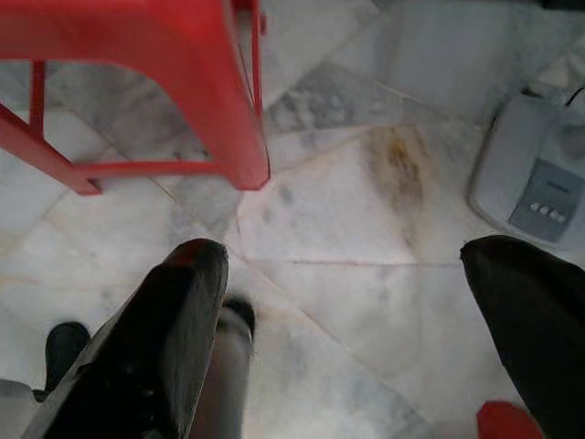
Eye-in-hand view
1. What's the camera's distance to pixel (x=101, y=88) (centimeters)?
Looking through the camera, pixel (x=101, y=88) is about 64.4cm away.
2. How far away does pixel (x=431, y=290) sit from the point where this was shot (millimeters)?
Measured from the camera, pixel (x=431, y=290) is 676mm away.
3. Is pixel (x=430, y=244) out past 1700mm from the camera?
no
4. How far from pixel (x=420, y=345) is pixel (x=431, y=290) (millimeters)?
The distance of pixel (x=431, y=290) from pixel (x=420, y=345) is about 101mm.
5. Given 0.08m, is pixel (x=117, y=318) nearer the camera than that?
yes
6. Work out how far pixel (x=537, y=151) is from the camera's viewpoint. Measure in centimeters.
In this image, the depth of pixel (x=537, y=151) is roughly 65.2cm.
